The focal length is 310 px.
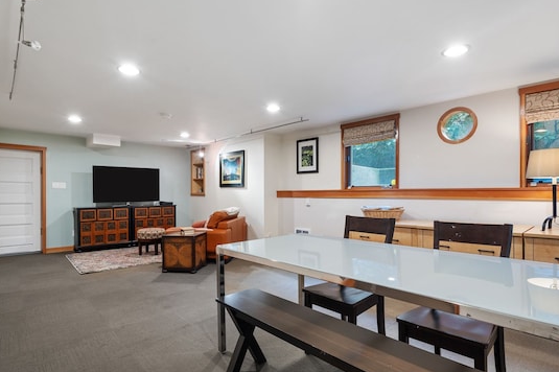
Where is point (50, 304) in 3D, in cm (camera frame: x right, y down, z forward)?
(-237, 123, 319)

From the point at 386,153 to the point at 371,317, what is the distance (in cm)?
241

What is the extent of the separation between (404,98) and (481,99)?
2.61ft

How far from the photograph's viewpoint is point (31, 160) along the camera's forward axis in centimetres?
585

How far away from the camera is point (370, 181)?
4633mm

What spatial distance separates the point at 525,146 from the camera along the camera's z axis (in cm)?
321

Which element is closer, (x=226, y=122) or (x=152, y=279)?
(x=152, y=279)

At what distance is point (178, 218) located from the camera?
768cm

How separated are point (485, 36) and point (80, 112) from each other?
4.64 meters

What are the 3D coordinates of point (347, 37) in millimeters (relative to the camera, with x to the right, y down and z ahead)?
(481, -1055, 2259)

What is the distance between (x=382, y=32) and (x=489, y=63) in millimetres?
1162

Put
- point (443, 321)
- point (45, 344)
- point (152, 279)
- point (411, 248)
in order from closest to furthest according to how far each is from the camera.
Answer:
point (443, 321) → point (411, 248) → point (45, 344) → point (152, 279)

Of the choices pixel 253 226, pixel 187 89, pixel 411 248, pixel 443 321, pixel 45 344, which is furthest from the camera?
pixel 253 226

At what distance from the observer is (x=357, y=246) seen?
2.03 metres

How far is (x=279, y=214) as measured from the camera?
5831 millimetres

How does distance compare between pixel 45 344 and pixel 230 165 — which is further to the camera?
pixel 230 165

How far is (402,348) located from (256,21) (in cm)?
204

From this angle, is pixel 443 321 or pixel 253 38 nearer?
pixel 443 321

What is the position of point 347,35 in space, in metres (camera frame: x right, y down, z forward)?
(0.47, -1.06, 2.23)

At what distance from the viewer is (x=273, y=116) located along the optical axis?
14.8ft

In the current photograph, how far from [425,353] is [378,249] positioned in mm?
642

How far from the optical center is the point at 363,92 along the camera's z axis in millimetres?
3465

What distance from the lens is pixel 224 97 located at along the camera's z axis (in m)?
3.64
